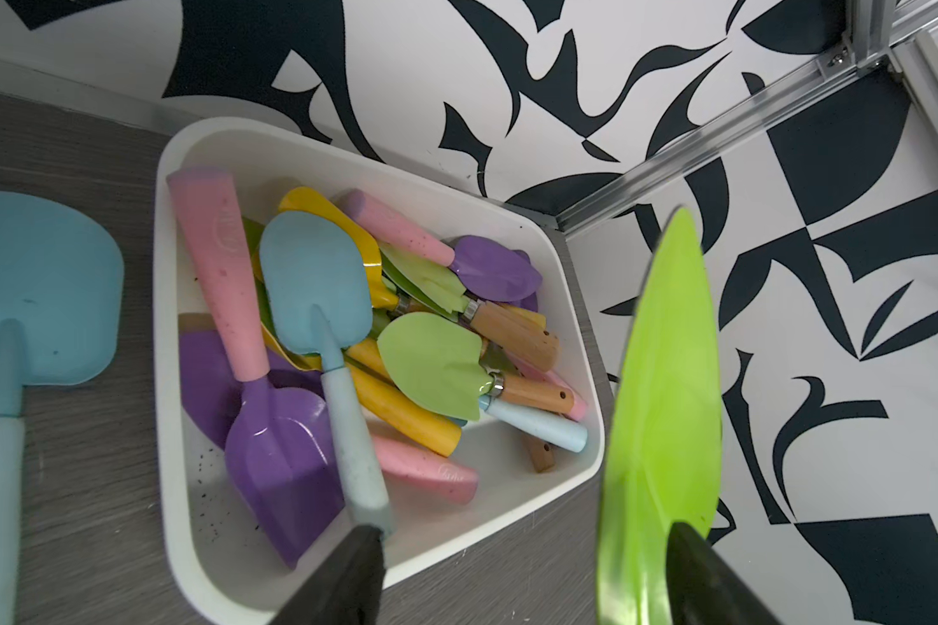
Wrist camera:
Input: In the camera's view, should the gripper head right or left to get from the blue shovel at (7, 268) to the pink shovel handle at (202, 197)?
1: left
2: right
Output: 2
Input: Suppose the camera were aimed squarely at the pink shovel handle. Which way, right or left, should it pan to center the blue shovel?
1: left
2: right
Output: 1
